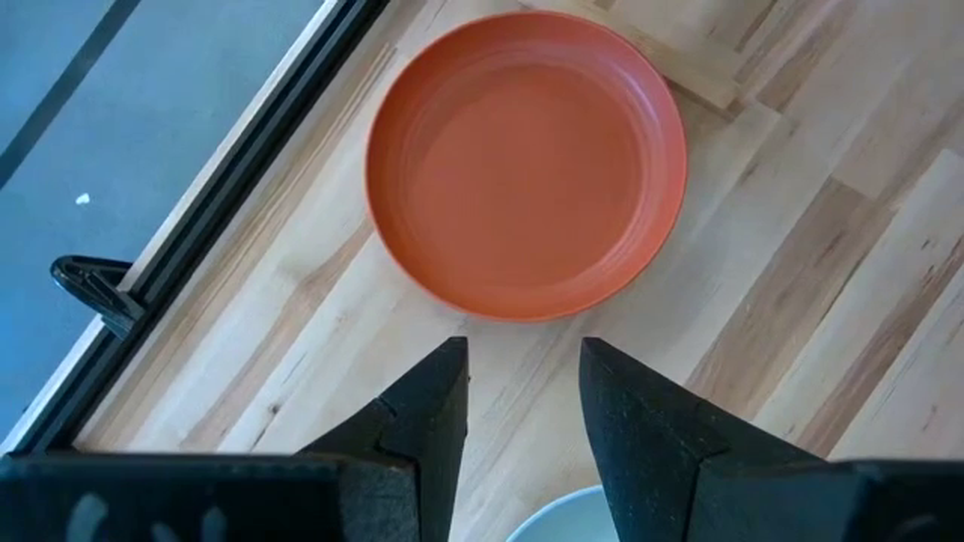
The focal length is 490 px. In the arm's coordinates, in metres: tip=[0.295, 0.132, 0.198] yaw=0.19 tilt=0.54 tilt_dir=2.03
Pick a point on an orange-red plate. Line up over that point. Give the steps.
Orange-red plate: pixel (527, 157)
Where the gripper would land: (553, 359)
Error right in the picture ≈ -0.013 m
Error up in the picture ≈ 0.132 m
Picture right, in the arm's axes = (cos(yaw), sin(yaw)) = (cos(0.19), sin(0.19)) = (0.982, 0.189)
Picture up, in the arm's axes = (-sin(yaw), cos(yaw)) = (-0.189, 0.982)
Move = error right × picture right + error up × picture up = -0.013 × (0.982, 0.189) + 0.132 × (-0.189, 0.982) = (-0.038, 0.127) m
Target = tip + move = (0.295, 0.132) + (-0.038, 0.127) = (0.257, 0.259) m
Length of the move = √((-0.038)² + 0.127²) = 0.133 m
Already lined up (within 0.02 m)? 0.133 ≥ 0.02, so no
